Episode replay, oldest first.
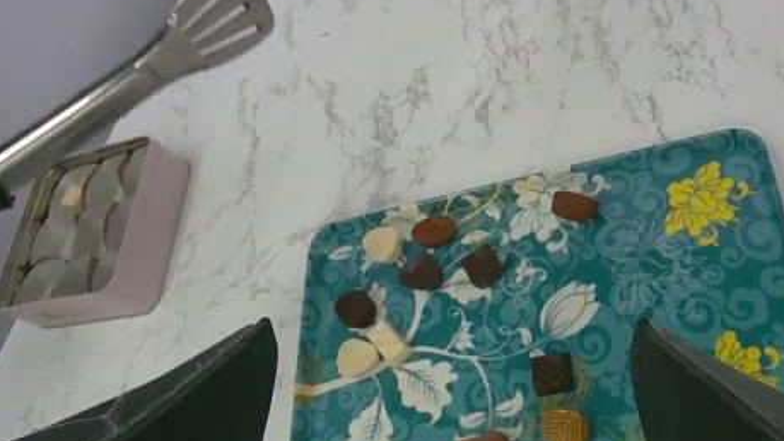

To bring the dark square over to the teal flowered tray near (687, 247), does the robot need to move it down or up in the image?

up

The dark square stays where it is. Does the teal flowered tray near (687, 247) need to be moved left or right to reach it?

left

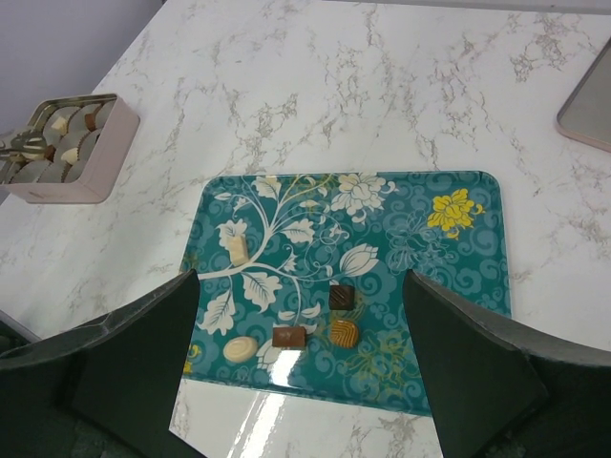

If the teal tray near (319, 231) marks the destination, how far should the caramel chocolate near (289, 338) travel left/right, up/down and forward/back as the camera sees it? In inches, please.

right: 1.3, up: 4.5 and forward: 2.5

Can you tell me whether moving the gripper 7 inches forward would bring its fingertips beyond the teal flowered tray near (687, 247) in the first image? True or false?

False.

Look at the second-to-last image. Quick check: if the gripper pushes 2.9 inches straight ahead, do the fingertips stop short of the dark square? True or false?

True.

